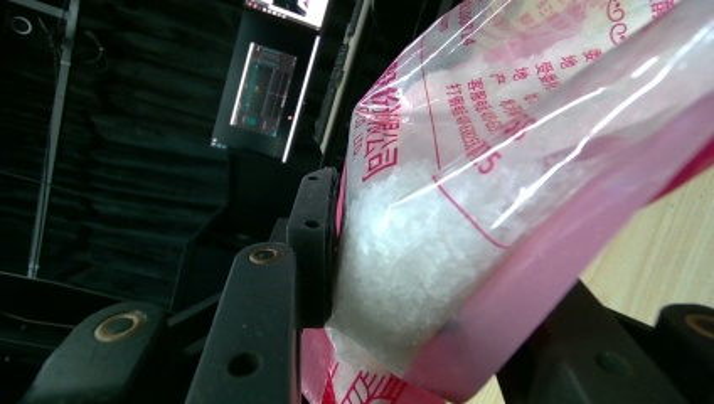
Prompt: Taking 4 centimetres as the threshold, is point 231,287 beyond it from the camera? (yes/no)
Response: Yes.

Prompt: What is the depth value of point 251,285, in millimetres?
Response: 69 millimetres.

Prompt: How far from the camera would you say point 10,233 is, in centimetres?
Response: 222 centimetres.

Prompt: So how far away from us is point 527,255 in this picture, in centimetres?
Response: 6 centimetres.

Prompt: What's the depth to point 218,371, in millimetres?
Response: 51 millimetres.

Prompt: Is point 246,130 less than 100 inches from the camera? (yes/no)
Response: Yes.

